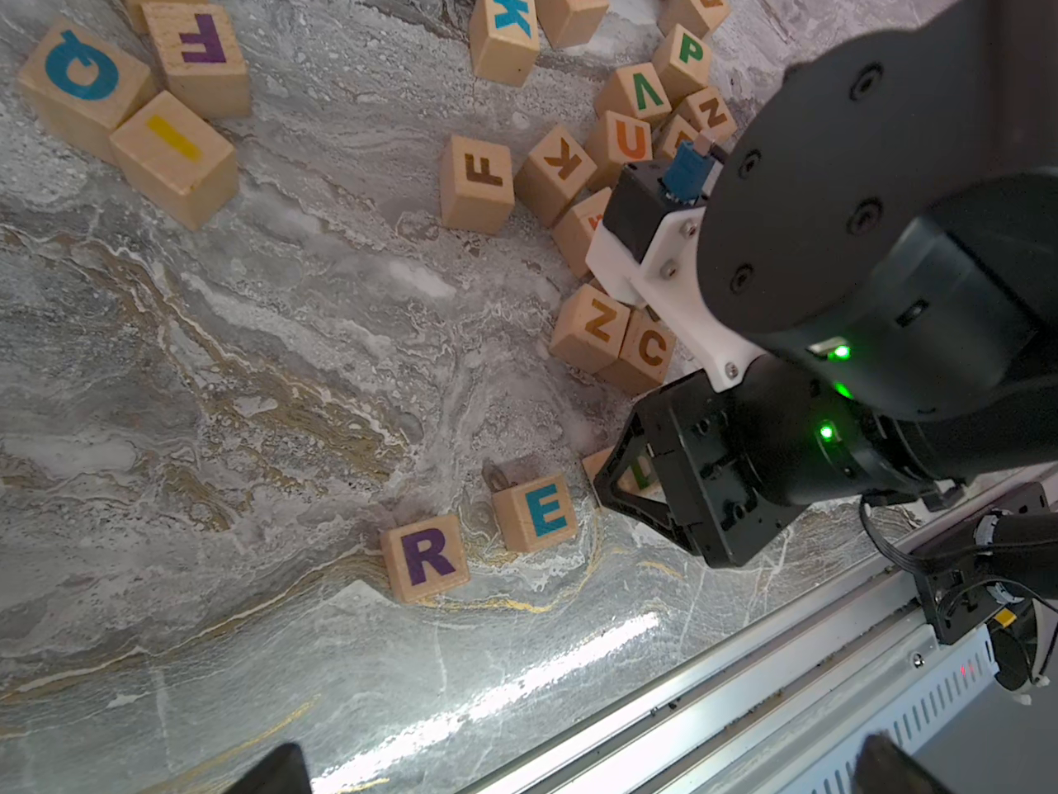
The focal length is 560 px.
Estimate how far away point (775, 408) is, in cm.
20.5
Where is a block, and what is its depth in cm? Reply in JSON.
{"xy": [87, 85], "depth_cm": 20.3}
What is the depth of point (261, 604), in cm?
23.1
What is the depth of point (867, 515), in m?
0.41
